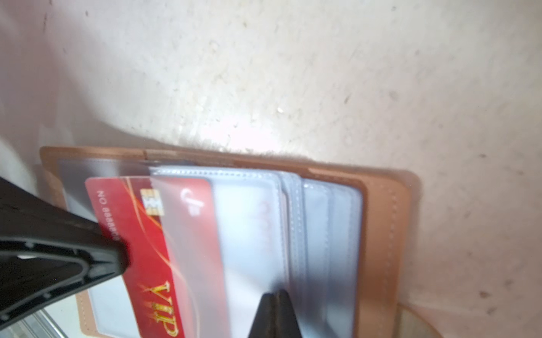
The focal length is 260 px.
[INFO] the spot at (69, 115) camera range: 13 centimeters
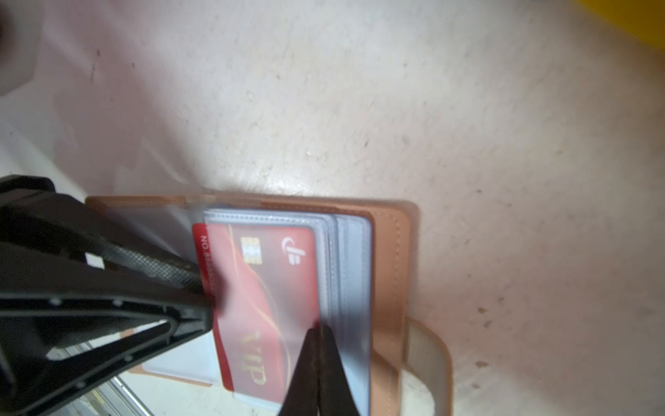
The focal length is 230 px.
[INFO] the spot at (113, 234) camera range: 10 centimeters
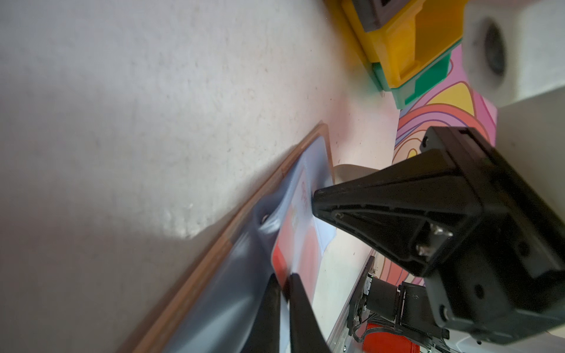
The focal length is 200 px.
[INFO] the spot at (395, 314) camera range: 36 centimeters
